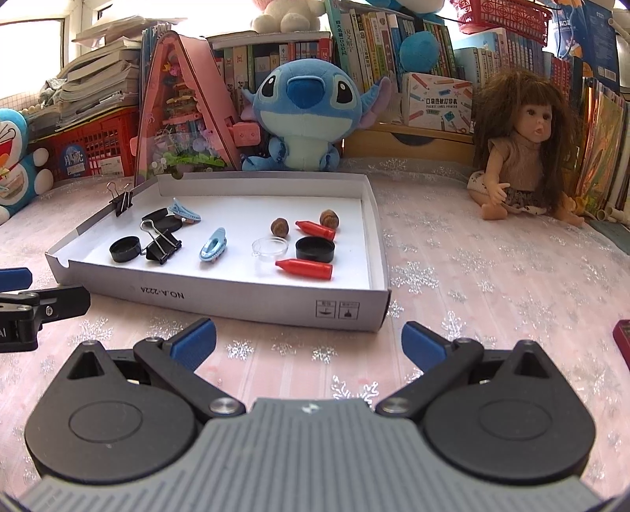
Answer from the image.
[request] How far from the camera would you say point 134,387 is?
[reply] 2.2 in.
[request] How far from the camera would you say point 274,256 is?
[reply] 9.5 in.
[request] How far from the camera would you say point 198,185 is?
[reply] 14.9 in.
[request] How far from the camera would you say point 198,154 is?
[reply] 15.1 in.
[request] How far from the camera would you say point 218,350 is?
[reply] 6.6 in.
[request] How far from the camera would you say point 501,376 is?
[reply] 2.3 in.
